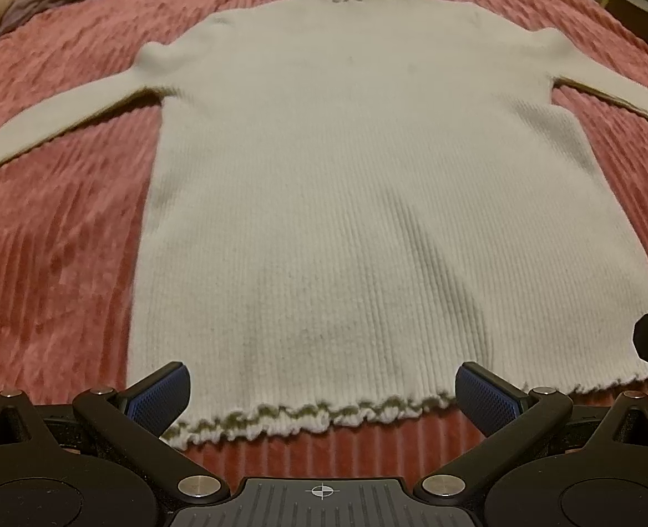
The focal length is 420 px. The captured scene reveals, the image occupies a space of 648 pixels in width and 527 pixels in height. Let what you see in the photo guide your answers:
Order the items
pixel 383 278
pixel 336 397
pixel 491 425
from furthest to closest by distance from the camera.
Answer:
pixel 383 278
pixel 336 397
pixel 491 425

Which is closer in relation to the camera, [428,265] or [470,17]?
[428,265]

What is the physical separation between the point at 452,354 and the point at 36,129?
18.35 inches

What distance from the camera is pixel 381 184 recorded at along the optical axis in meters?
0.286

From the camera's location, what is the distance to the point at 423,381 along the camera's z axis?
8.67 inches

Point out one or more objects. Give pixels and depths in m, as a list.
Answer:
- pale ribbed sweater [375, 187]: 0.285 m
- frilled hem [314, 415]: 0.215 m
- ribbed pink bedspread [15, 254]: 0.275 m

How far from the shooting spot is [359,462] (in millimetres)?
203

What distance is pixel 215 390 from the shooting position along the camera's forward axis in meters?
0.217

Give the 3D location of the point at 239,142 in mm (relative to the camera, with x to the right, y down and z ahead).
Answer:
(-66, -96, 315)

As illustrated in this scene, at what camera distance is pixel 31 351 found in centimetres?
24.1

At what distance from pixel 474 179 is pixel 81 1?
861mm

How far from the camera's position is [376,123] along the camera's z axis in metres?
0.327

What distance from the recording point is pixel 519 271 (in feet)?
0.820

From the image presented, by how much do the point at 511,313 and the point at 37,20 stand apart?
3.189ft

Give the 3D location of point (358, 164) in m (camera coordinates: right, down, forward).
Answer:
(0.025, -0.073, 0.299)

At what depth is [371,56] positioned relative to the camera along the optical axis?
39.3 centimetres

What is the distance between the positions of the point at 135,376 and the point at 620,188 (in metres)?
0.395

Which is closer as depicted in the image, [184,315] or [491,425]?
[491,425]
